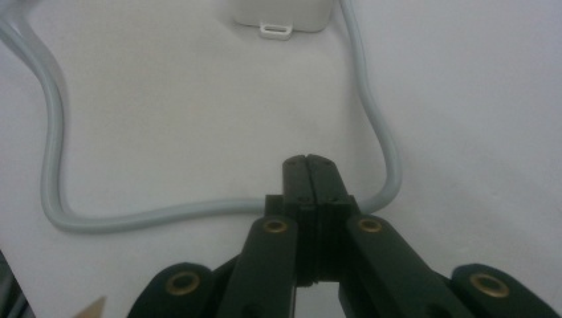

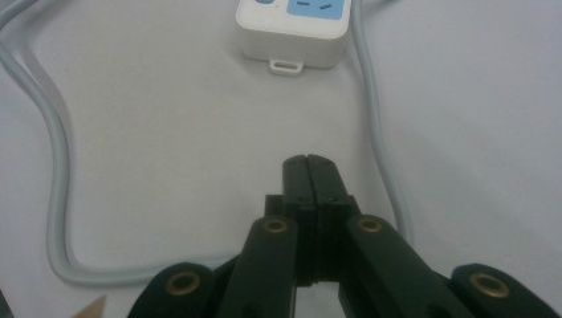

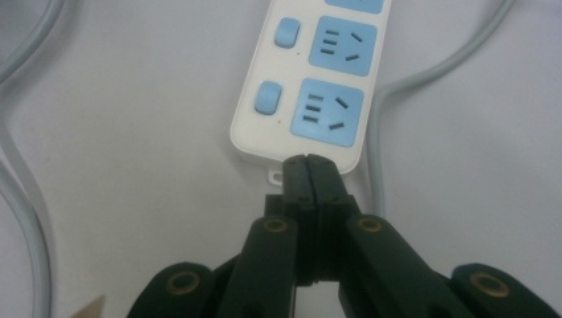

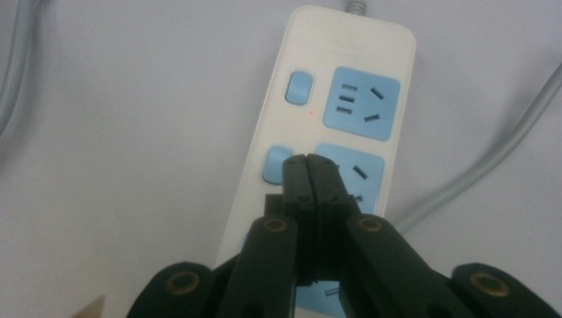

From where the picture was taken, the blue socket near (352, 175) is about 6 inches away.
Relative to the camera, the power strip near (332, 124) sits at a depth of 6 inches.
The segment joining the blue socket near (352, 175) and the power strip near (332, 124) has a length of 1 inch.
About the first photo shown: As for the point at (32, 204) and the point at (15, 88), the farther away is the point at (15, 88).
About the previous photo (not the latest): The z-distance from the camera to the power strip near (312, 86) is 6 inches.
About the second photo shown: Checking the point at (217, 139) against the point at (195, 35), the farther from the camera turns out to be the point at (195, 35).
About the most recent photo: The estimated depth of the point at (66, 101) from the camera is 7 inches.
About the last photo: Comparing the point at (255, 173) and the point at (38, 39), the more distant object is the point at (38, 39).
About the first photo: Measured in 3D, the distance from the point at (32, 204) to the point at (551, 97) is 12 inches.
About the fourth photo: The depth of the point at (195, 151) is 7 inches.
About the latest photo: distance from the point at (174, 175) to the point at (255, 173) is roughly 2 inches
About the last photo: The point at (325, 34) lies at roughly 6 inches from the camera.
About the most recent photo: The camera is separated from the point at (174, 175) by 7 inches.
